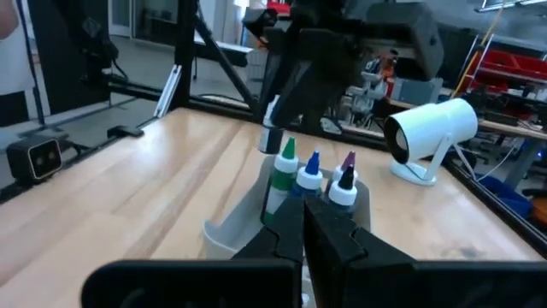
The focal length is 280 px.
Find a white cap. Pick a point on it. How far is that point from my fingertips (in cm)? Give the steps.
Where the fingertips would meet: pixel (301, 202), depth ≈ 10.9 cm
White cap: pixel (343, 197), depth ≈ 28.2 cm
Forward = object depth − fingertip depth = 28.2 − 10.9 = 17.3 cm
Right of the fingertips ≈ 5.9 cm
Down from the fingertips ≈ 2.4 cm
Straight-line distance = √(forward² + right² + down²) = √(17.3² + 5.9² + 2.4²) = 18.4 cm
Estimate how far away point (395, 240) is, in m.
0.39
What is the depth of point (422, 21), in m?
0.15
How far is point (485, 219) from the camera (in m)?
0.50
